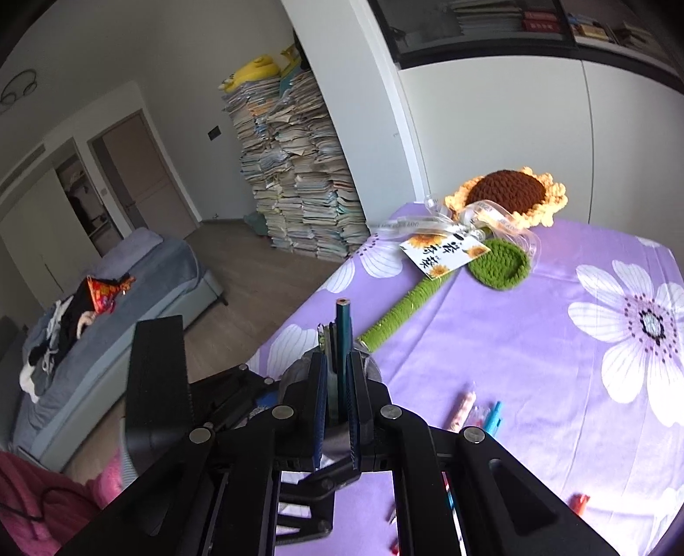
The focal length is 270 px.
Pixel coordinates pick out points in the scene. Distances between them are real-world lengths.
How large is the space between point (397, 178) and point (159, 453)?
0.849 m

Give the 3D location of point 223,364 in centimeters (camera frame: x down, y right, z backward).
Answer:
(38.5, -53.2, -108.5)

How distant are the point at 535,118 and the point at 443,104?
25.6 centimetres

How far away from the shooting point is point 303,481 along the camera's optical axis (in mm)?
124

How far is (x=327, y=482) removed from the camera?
123 mm

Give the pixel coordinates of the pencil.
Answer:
(343, 324)

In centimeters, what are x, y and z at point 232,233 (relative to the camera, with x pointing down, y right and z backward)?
(-44.9, -107.4, -249.1)

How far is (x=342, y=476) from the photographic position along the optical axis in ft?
0.422

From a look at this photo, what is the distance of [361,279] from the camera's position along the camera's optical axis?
39.7 cm

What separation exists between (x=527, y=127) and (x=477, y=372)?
63.1 centimetres

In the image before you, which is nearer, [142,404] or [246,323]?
[142,404]

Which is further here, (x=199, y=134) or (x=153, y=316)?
(x=199, y=134)

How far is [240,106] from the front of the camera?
1111mm

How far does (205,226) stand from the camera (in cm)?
321.4

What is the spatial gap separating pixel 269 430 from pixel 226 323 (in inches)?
55.59

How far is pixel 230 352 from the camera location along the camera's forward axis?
1.137 m

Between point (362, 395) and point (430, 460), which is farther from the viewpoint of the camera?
point (362, 395)

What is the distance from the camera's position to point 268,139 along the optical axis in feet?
3.884

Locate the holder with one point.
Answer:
(295,372)
